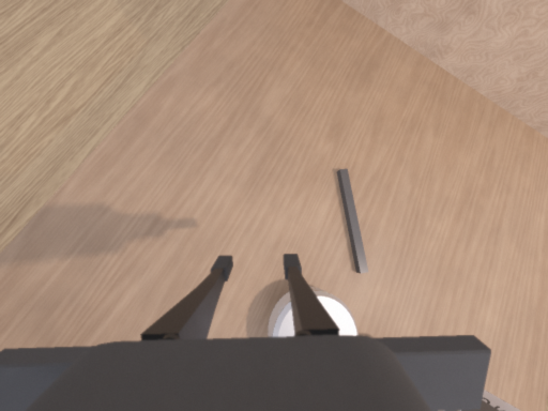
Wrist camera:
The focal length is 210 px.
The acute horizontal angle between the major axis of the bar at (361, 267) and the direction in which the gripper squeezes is 84 degrees.
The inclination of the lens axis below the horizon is 75 degrees.
